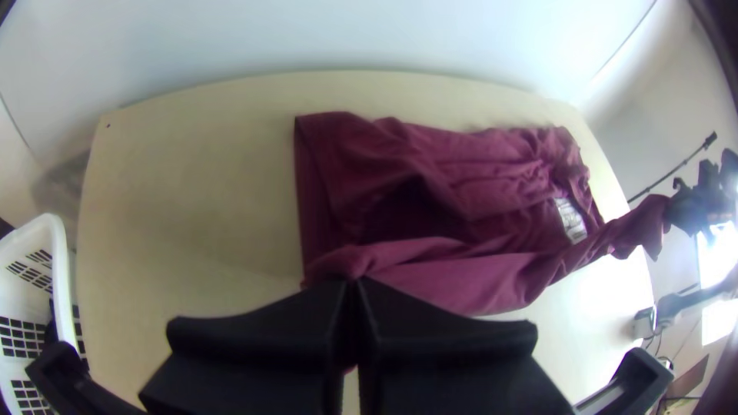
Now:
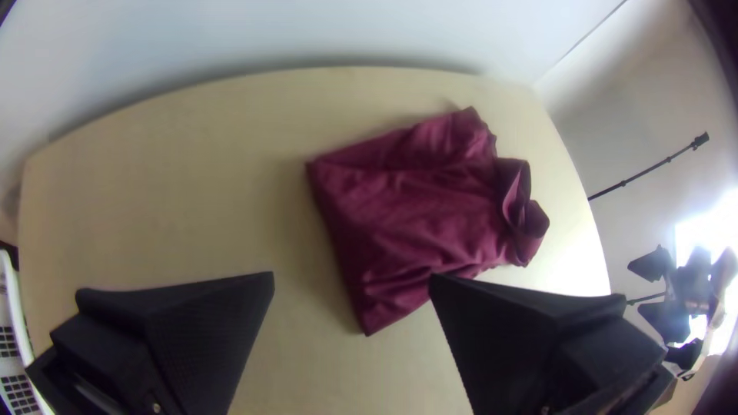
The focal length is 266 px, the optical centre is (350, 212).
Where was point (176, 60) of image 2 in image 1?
[302, 46]
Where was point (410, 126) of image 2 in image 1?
[515, 128]
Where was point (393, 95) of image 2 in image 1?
[495, 104]
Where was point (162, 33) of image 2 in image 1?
[299, 14]
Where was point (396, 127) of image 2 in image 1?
[505, 129]
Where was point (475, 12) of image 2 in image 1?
[534, 40]
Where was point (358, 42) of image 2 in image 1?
[452, 59]
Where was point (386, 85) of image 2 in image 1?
[489, 96]
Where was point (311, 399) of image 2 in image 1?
hidden
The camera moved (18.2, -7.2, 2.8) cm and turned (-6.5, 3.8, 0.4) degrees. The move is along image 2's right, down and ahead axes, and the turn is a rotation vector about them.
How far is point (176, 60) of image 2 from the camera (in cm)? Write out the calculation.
In image 1: (302, 46)
Lens distortion: too large to triangulate
Depth ≈ 31.7 cm
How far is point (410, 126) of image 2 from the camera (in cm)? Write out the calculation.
In image 1: (515, 128)
Lens distortion: too large to triangulate
Depth ≈ 36.5 cm
